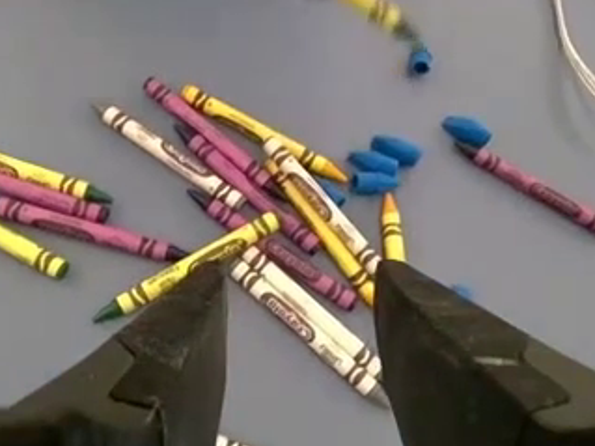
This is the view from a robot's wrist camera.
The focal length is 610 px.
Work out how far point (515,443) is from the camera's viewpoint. 6.7 cm
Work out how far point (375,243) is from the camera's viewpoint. 29.5 cm
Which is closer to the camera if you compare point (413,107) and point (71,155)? point (71,155)
